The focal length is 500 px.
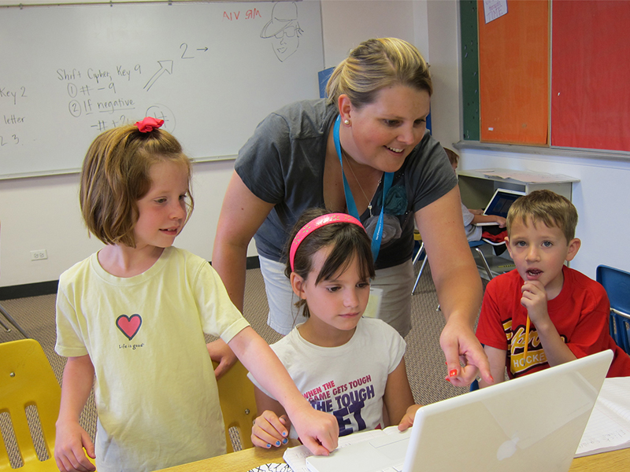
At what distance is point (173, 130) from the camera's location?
13.8 ft

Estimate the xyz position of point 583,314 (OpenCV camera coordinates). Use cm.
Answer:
(68, 20, 126)

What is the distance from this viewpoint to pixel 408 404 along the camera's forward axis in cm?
112

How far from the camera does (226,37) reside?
4.16 m

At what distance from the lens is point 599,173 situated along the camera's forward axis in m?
2.90

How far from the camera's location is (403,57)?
1.08 metres

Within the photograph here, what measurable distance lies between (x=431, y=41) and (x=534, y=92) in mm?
1194

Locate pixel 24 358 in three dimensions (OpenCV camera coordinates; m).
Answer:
(-0.69, 0.29, 1.20)

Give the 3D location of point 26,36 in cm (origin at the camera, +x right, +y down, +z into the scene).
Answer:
(-217, -150, 383)

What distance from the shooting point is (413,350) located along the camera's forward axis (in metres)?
2.75

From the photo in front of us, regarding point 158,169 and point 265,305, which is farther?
point 265,305

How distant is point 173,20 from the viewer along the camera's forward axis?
4.05 metres

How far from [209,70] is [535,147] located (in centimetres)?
261

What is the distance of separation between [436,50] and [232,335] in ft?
12.9

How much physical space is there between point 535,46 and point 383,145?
9.10 ft

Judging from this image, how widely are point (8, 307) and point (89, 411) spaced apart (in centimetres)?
219

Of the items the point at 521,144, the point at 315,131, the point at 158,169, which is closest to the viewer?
the point at 158,169

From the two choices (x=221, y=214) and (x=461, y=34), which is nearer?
(x=221, y=214)

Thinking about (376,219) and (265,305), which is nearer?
(376,219)

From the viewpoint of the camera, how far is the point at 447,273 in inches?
47.2

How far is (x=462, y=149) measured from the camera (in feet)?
14.5

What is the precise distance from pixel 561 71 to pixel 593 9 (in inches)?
16.1

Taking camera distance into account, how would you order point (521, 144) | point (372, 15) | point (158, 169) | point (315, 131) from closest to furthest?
point (158, 169)
point (315, 131)
point (521, 144)
point (372, 15)
